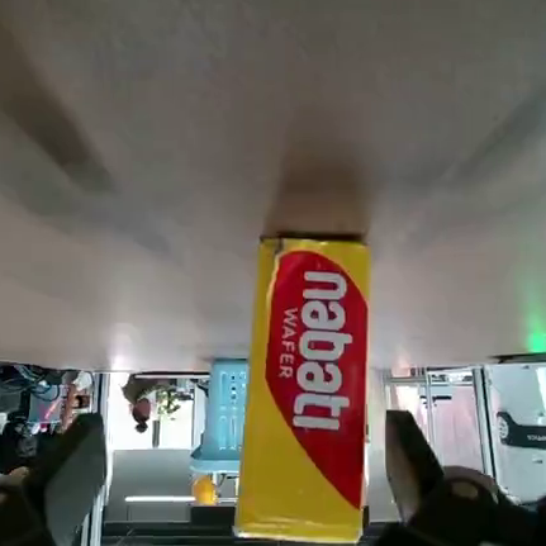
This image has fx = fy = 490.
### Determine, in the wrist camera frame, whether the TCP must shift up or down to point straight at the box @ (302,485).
down

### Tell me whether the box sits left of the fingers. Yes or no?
no

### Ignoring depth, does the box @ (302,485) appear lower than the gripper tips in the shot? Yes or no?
yes

